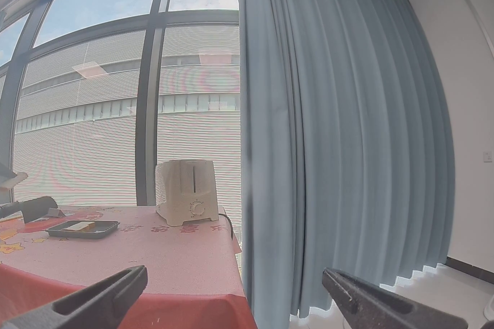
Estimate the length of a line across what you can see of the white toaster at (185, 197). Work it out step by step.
True size ~ 15.1 cm
Opposite edges: (182, 159), (188, 220)
Size in the image = sqrt((188 - 182)**2 + (220 - 159)**2) = 61 px
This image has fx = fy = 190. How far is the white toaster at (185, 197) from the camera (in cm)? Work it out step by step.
Depth = focal length * true size / size in the image = 190 * 15.1 / 61 = 47.0 cm
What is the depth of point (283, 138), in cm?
84.0
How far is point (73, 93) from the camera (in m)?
1.031
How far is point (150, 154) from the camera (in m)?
1.018
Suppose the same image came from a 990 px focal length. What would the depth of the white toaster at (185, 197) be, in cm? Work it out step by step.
Depth = focal length * true size / size in the image = 990 * 15.1 / 61 = 245.1 cm
